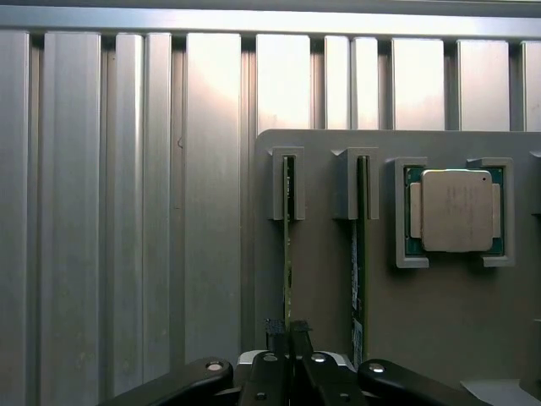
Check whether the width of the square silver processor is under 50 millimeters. Yes.
